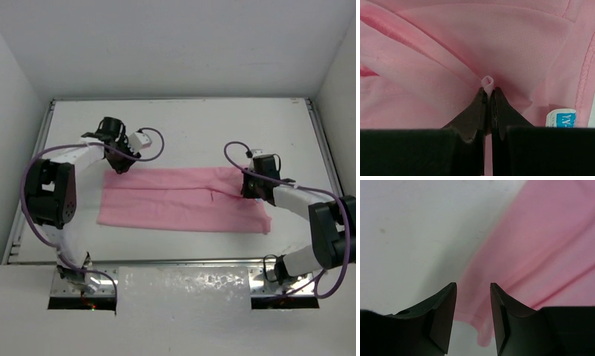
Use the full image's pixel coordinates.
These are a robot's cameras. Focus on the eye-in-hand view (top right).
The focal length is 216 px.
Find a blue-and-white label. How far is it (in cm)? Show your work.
Position in the image: (561, 119)
Edges: (546, 117), (576, 117)
Apparent size = 576 - 546 = 30 px
Actual size ≈ 2.1 cm
Depth = focal length · actual size / apparent size = 216 · 2.1 / 30 = 15.1 cm
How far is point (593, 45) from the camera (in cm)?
14.4
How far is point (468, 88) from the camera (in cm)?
15.1
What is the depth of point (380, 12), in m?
0.154
